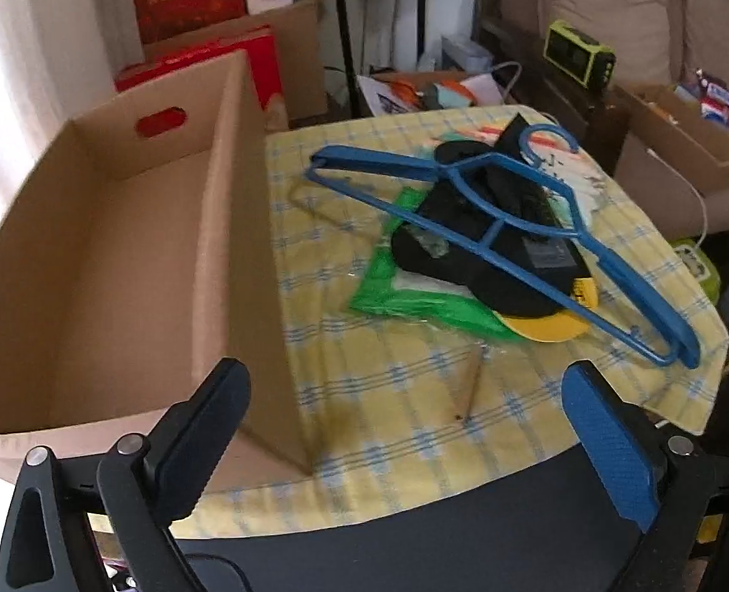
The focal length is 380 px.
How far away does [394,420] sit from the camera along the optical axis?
0.22 m

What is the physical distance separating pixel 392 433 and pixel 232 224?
145 millimetres

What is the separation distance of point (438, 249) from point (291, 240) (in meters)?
0.13

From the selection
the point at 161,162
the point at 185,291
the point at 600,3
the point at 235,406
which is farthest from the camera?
the point at 600,3

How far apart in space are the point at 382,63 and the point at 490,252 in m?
1.06

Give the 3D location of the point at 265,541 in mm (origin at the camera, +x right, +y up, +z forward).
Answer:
(-63, -147, 190)

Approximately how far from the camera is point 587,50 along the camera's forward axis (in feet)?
1.56

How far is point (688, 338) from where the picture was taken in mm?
204

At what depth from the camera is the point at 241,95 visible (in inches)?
10.36

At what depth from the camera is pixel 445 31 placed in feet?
3.29

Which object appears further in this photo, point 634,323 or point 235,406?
point 634,323

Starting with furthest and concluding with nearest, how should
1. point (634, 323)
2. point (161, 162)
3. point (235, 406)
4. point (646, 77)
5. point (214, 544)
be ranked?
point (646, 77) → point (161, 162) → point (634, 323) → point (214, 544) → point (235, 406)

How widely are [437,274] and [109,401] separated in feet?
0.85

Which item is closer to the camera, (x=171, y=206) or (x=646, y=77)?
(x=171, y=206)

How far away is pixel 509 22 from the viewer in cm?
83.6

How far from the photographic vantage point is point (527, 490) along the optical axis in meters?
0.19

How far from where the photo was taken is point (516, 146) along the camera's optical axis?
1.023ft

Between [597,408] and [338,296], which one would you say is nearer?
[597,408]

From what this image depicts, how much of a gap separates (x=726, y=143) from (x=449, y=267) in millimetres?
965

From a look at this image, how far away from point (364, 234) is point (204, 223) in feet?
0.54

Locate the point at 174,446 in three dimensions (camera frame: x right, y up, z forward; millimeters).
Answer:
(-41, -33, 71)

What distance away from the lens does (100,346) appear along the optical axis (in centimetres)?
26.3

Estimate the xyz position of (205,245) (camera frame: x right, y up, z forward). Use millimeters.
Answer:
(-70, 20, 159)
